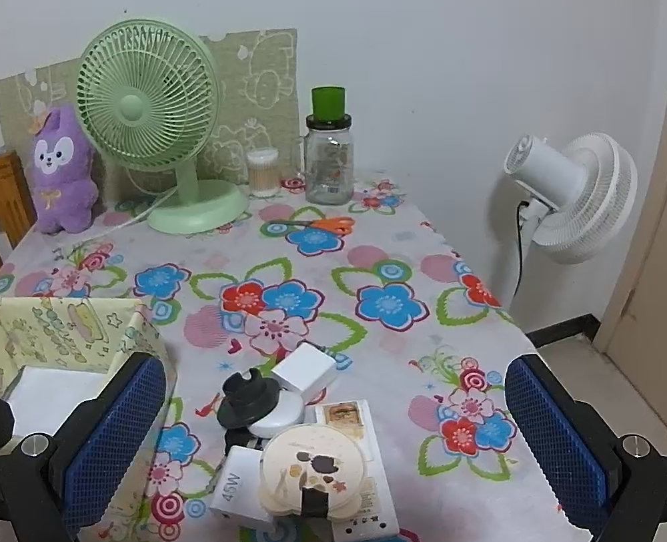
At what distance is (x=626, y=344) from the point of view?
1.152m

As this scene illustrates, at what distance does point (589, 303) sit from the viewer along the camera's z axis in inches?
49.54

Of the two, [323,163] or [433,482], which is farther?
[323,163]

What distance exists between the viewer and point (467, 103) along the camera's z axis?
2.511 feet

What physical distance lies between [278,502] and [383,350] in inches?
7.79

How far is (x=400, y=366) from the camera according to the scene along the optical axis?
1.250 ft

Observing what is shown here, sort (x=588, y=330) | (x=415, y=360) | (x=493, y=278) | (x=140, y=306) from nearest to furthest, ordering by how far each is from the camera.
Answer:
1. (x=140, y=306)
2. (x=415, y=360)
3. (x=493, y=278)
4. (x=588, y=330)

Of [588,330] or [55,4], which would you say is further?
[588,330]

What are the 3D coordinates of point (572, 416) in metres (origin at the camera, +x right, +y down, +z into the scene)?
(0.055, 0.035, 0.079)

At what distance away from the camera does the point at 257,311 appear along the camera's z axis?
0.452 metres

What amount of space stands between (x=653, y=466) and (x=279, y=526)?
26.2 cm

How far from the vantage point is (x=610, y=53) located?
74.5 cm

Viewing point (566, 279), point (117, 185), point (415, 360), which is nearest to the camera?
point (415, 360)

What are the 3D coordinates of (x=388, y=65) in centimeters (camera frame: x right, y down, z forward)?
(10.3, -38.0, 69.2)

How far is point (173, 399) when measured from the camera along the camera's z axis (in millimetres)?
347

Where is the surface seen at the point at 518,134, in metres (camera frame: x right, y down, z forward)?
(0.422, -0.303, 0.828)

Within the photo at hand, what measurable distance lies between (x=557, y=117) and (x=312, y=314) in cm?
78.5

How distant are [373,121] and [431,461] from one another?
0.631 m

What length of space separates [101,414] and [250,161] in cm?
63.2

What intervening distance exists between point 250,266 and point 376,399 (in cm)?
25.8

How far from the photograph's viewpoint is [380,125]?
2.482ft

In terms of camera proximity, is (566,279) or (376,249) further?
(566,279)

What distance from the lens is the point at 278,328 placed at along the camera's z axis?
0.427 meters
